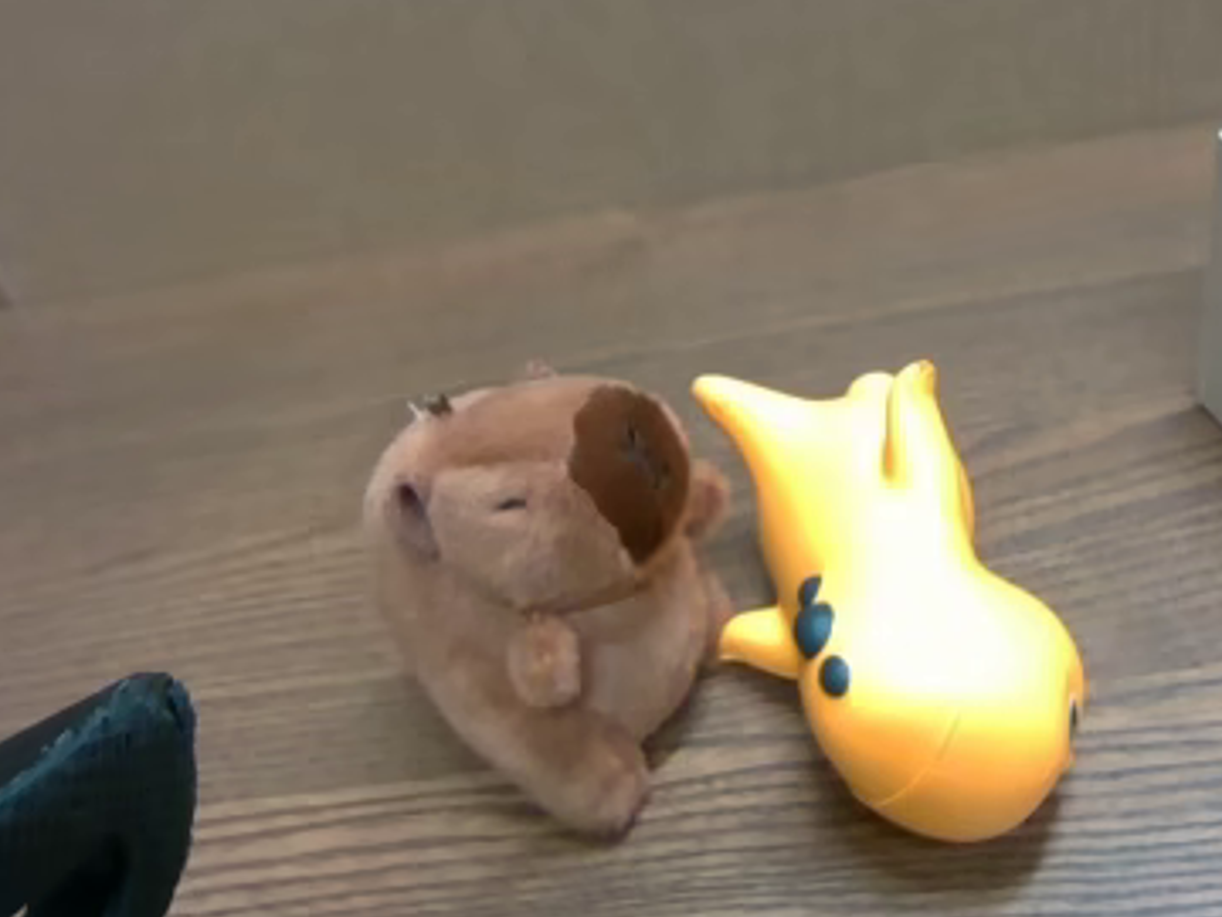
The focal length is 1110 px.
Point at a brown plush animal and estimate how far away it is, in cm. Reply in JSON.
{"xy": [544, 504], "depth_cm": 24.5}
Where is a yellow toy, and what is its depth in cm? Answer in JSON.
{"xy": [928, 657], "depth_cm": 23.6}
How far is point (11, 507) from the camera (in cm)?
45.4
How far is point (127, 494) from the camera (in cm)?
44.7
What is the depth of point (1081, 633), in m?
0.310
